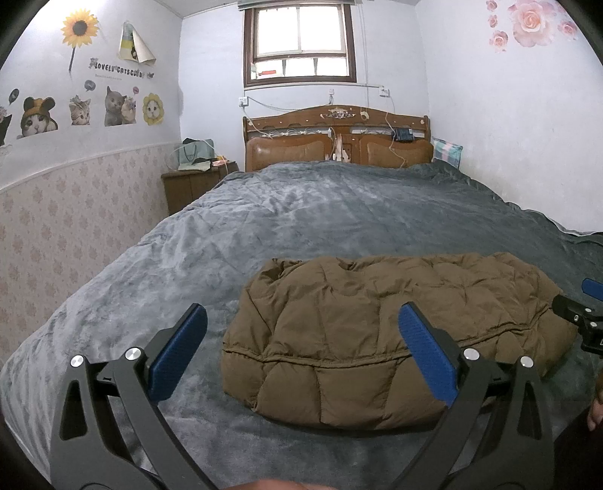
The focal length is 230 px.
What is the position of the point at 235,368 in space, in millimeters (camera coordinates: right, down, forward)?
(-66, 125, 198)

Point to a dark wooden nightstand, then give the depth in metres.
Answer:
(192, 185), 1.805 metres

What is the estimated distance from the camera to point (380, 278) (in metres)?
0.289

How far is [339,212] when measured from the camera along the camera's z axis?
34.31 inches

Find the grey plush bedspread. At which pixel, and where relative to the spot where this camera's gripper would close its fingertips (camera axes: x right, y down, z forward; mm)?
(301, 210), offset (-2, -153, 761)

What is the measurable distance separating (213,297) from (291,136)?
1.892m

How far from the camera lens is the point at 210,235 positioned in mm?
652

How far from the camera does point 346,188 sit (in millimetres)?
1250

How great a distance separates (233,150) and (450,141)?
6.517 ft

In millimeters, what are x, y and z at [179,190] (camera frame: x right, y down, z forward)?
(-1095, -453, 1833)

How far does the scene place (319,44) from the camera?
1669 millimetres

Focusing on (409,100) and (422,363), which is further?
(409,100)

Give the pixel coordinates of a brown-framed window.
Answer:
(299, 41)

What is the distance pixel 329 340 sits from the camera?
0.719ft

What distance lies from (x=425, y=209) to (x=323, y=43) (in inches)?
78.90

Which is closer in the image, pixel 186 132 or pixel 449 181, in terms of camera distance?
pixel 449 181

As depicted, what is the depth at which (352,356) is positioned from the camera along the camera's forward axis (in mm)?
201

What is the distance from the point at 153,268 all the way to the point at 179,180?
63.55 inches

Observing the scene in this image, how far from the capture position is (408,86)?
1.683 meters

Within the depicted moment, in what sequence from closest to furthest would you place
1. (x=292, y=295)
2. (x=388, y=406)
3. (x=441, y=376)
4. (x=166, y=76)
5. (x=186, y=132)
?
(x=441, y=376) → (x=388, y=406) → (x=292, y=295) → (x=166, y=76) → (x=186, y=132)
